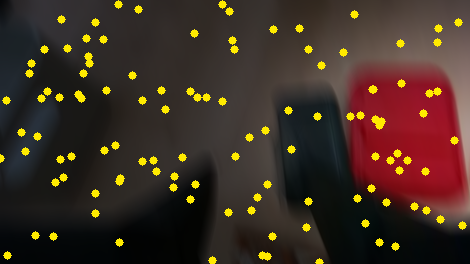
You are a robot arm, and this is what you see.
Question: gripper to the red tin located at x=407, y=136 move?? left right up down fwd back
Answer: 6.8 cm to the right, then 1.8 cm up, then 0.5 cm forward.

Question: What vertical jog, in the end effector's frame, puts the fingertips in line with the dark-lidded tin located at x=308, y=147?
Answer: 1.1 cm up.

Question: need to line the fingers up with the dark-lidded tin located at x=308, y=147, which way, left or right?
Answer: Right.

